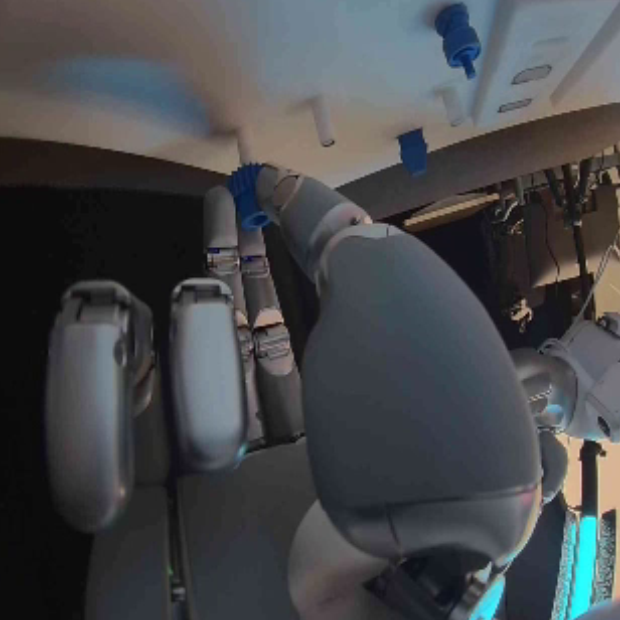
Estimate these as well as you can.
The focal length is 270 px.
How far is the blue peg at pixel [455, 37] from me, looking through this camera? 6.9 cm
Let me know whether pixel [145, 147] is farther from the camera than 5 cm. Yes
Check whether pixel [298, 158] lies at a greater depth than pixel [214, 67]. Yes
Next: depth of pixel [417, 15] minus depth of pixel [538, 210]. -98.2 cm
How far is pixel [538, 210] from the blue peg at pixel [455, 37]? 151.7 cm
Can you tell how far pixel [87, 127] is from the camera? 7.5 cm
